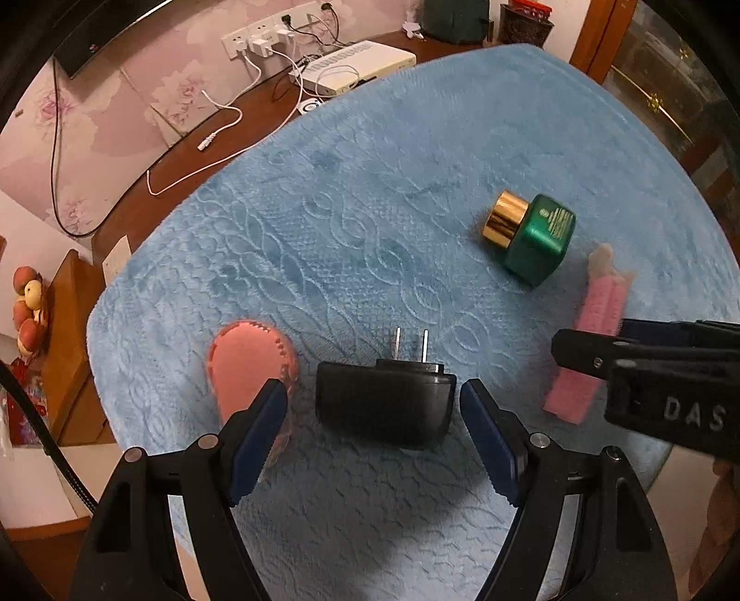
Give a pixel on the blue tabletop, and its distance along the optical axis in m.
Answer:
(416,162), 0.165 m

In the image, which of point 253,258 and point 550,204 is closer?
point 550,204

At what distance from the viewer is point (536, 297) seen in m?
0.14

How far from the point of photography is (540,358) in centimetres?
13.1

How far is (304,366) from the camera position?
138 mm

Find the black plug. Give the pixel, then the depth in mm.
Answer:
(384,402), 110 mm

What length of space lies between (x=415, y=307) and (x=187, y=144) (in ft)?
2.91

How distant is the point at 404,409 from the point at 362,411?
0.02 meters

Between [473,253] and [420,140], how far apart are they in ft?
0.30

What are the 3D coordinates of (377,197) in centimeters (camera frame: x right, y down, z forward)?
(0.4, -6.6, 15.9)

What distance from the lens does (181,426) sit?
132 mm

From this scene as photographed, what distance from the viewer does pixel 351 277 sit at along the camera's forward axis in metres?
0.15

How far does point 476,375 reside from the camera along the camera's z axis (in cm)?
13.1

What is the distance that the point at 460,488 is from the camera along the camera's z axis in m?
0.12

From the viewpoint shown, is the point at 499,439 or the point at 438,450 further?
the point at 438,450

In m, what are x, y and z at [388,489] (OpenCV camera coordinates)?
(0.009, 0.089, 0.120)

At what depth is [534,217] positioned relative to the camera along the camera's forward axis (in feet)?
0.37

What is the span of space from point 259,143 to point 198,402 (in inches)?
7.39

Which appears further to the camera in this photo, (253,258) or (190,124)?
(190,124)
